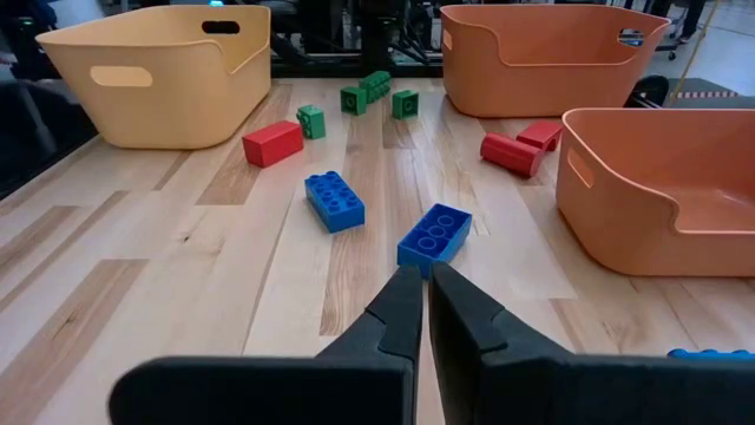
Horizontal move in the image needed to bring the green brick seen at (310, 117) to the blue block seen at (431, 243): right.
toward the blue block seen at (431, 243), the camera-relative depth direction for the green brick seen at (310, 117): closer
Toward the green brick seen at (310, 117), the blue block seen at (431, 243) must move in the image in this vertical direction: up.
